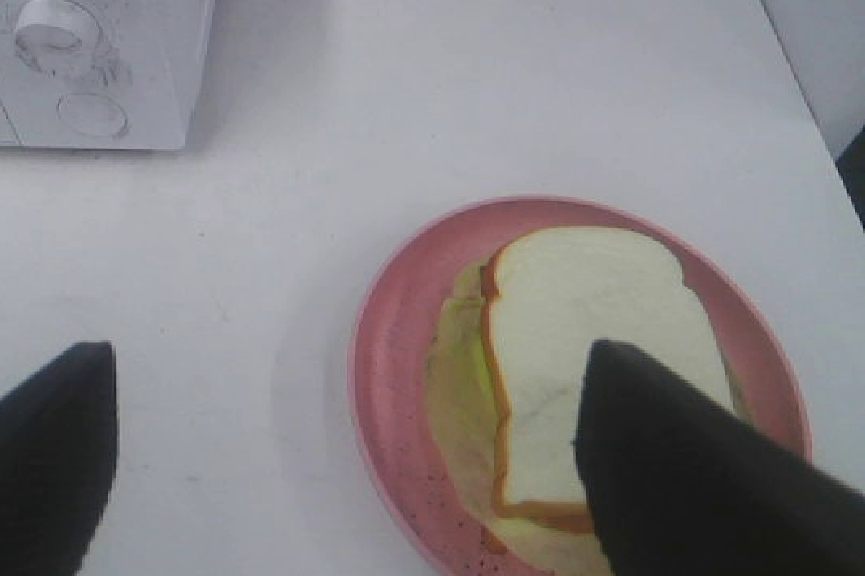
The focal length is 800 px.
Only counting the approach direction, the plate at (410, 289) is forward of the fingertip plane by 264 millimetres.
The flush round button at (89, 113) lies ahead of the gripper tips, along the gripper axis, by 322 millimetres.
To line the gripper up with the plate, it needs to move 36 millimetres to the right.
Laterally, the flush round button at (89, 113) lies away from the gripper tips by 135 millimetres to the left.
